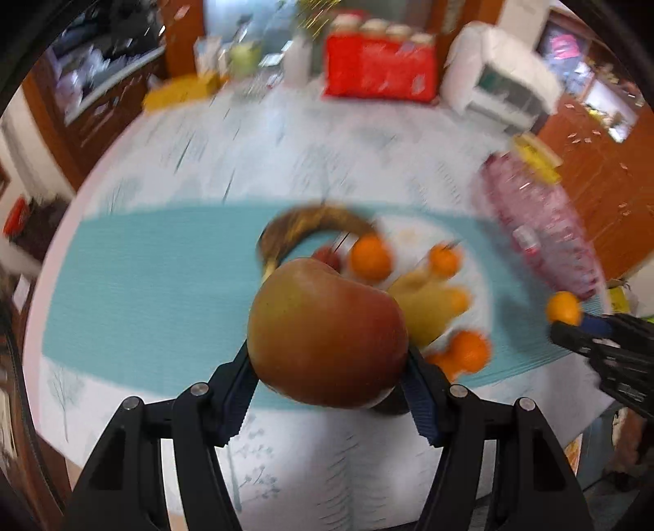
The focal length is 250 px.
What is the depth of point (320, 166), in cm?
32.7
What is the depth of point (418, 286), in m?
0.189
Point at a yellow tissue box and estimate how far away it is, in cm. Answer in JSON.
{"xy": [182, 89], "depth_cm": 38.6}
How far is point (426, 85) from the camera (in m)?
0.437
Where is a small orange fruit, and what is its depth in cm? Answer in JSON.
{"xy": [371, 260], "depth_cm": 22.8}
